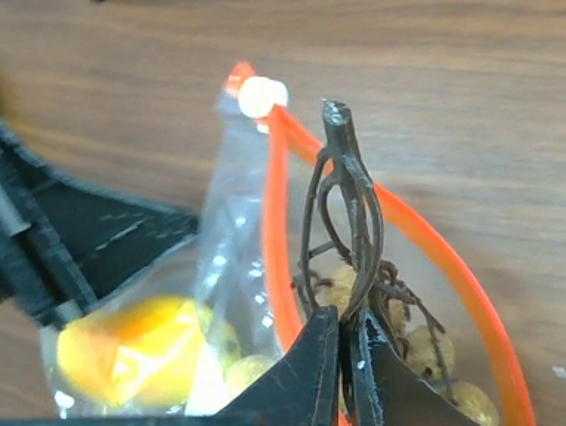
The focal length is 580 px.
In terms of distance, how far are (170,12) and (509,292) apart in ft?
0.983

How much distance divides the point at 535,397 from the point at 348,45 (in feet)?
0.725

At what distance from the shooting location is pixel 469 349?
10.96 inches

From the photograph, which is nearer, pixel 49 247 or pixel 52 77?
pixel 49 247

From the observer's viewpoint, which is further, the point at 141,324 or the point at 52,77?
the point at 52,77

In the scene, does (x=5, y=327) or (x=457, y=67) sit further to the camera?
(x=5, y=327)

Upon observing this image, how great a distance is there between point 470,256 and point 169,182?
206 mm

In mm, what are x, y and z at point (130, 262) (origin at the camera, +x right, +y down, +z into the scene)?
(-77, 26, 308)

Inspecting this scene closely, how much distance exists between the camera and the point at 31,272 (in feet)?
0.859

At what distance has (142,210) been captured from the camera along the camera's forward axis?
314mm

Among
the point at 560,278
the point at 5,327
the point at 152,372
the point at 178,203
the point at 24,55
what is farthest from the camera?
the point at 24,55

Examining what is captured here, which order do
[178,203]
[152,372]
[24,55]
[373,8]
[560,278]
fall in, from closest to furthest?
[560,278] → [152,372] → [373,8] → [178,203] → [24,55]

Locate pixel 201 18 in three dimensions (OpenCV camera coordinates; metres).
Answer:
(-0.054, -0.131, 0.410)

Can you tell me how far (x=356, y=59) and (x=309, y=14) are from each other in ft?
0.158

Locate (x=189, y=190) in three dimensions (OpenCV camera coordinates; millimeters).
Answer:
(-59, -14, 387)

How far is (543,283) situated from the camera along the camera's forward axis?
0.876 ft

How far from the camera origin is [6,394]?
439 mm

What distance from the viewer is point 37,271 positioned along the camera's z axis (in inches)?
10.60

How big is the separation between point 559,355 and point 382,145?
0.474 ft

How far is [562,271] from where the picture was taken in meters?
0.264

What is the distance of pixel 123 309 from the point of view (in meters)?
0.334

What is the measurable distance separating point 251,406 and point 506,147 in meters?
0.244

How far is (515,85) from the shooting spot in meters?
0.292
